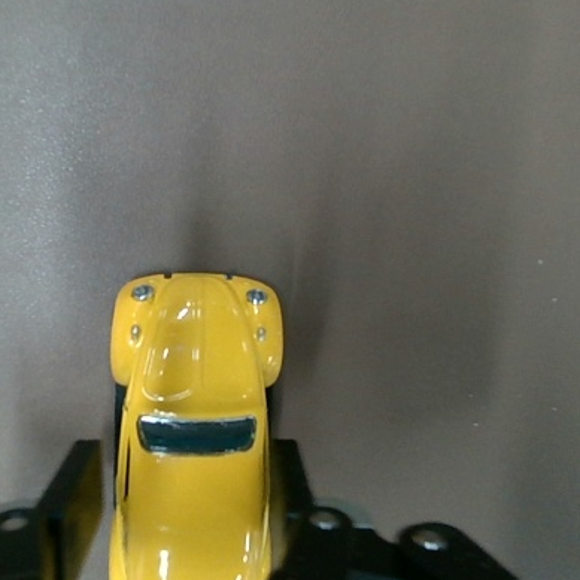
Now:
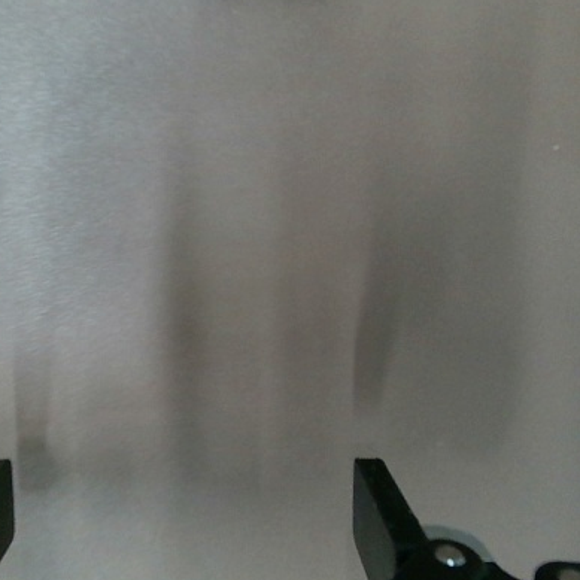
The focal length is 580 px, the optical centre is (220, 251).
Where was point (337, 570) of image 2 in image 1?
out of view
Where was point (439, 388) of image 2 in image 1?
out of view
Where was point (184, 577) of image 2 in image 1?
out of view
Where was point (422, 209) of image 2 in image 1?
out of view
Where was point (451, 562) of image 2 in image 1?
on the gripper
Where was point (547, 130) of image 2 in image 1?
out of view
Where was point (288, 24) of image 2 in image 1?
out of view
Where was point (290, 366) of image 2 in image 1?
out of view
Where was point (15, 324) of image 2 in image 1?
out of view
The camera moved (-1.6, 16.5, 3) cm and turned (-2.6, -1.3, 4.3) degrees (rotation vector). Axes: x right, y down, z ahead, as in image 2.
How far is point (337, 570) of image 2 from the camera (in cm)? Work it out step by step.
Match in image 1: out of view, so can't triangulate
Depth by eye ≈ 17.0 cm
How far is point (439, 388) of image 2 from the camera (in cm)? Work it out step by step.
Match in image 1: out of view, so can't triangulate
Depth by eye ≈ 16.6 cm
